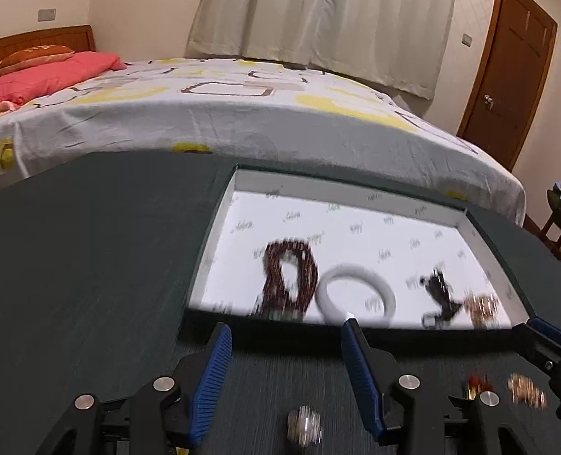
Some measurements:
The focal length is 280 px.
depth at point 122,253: 0.237 m
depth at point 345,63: 1.563 m
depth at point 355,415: 0.147 m
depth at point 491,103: 1.616 m
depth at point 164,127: 0.490 m
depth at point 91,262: 0.219 m
